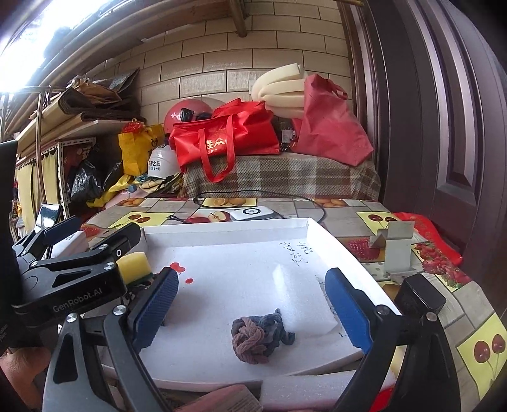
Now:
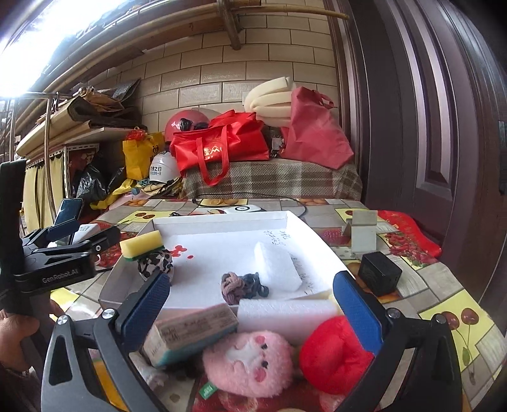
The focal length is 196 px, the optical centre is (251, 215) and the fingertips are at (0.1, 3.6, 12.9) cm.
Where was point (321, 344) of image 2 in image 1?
out of view
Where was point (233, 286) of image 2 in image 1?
[249, 344]
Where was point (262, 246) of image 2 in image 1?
[283, 271]
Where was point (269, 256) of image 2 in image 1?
[292, 285]
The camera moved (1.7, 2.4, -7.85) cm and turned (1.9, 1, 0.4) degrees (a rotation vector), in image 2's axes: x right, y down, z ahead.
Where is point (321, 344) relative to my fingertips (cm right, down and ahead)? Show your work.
Match in image 1: out of view, so can't triangulate
Estimated depth ~ 11.4 cm
Right of the camera ~ 5.2 cm
Down from the camera ~ 9.5 cm
From the fingertips = (right, down, depth) - fingertips = (5.2, 9.5, 11.4) - (0.1, 3.6, 12.9) = (5.1, 5.9, -1.5) cm
If I closed now, would that point be between the fingertips? no
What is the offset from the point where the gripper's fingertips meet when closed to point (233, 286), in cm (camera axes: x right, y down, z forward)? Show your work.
Match in image 1: (249, 344)
Lens distortion: too large to triangulate
Estimated depth ~ 19.8 cm
Right of the camera ~ -1.9 cm
Down from the camera ~ 7.6 cm
From the fingertips = (right, down, depth) - fingertips = (-1.9, 7.6, 19.8) - (0.1, 3.6, 12.9) = (-2.0, 4.0, 6.9) cm
If I closed now, would that point be between the fingertips? no
